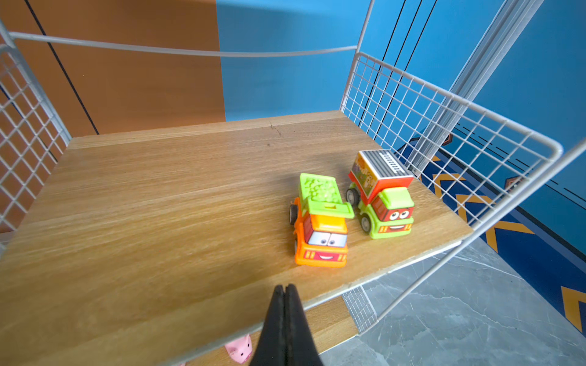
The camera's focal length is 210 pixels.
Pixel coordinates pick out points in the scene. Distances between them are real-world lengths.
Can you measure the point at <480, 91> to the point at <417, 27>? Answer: About 26.4 cm.
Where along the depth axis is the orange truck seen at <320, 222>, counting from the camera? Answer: 10.8 cm from the camera.
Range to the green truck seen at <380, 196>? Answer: Somewhere near 13.1 cm.
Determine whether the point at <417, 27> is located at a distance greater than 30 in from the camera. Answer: No
